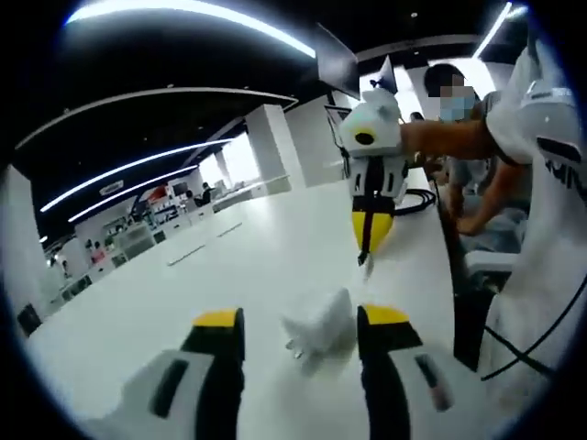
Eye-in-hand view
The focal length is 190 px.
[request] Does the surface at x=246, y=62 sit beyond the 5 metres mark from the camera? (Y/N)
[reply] N.
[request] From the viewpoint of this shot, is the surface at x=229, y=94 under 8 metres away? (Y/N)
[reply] Y.
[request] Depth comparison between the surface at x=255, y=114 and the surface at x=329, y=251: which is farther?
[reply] The surface at x=255, y=114 is further.
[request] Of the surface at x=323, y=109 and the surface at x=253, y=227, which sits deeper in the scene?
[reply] I think the surface at x=323, y=109.
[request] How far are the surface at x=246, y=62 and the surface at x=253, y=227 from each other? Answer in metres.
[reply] Somewhere around 3.24 metres.
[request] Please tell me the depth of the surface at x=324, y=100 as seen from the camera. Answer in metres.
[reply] 4.53 metres or so.
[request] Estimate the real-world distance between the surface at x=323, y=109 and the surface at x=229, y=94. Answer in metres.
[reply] Roughly 2.58 metres.
